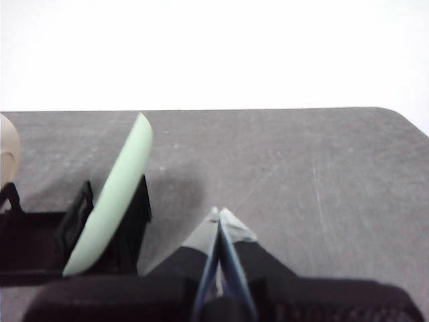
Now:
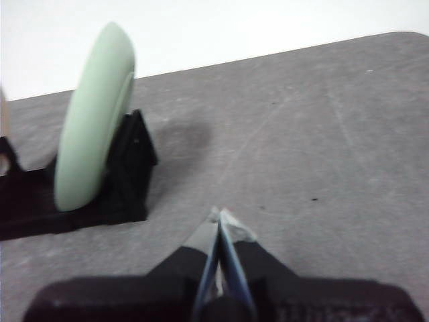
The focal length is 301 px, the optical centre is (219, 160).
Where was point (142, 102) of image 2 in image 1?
hidden
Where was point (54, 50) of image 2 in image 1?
[60, 73]
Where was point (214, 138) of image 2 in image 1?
[206, 200]
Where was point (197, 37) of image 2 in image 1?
[200, 83]
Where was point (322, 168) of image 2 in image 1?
[299, 254]
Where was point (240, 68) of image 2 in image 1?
[236, 119]
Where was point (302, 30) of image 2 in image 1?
[297, 93]
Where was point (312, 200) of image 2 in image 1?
hidden
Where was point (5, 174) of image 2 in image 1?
[5, 212]
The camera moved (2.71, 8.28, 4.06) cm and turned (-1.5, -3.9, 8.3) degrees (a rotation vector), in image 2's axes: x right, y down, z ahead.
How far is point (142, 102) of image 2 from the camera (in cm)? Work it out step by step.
Match in image 1: hidden, so can't triangulate
Depth by eye: about 60.3 cm
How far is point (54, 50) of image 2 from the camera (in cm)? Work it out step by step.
Match in image 1: (60, 73)
Lens distortion: small
Corrected for the turn = (60, 73) rotated by (1.5, 3.9, -8.3) degrees = (73, 89)
Shift in y = 89 - 50 = 39 px
Pixels from centre = 89 - 160 = -71 px
Depth = (focal length * move down - pixels from centre * move ahead) / shift = (301 * 8.28 - (-71) * 4.06) / 39 = (2492.28 - (-288.26)) / 39 = 2780.54 / 39 = 71.3 cm
